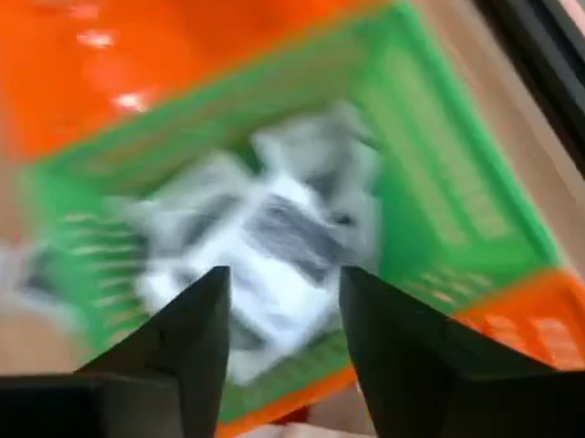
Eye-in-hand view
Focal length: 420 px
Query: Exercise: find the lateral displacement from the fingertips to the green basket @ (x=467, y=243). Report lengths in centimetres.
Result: right by 7.6 centimetres
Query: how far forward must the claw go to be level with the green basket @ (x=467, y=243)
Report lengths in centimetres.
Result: 5.7 centimetres
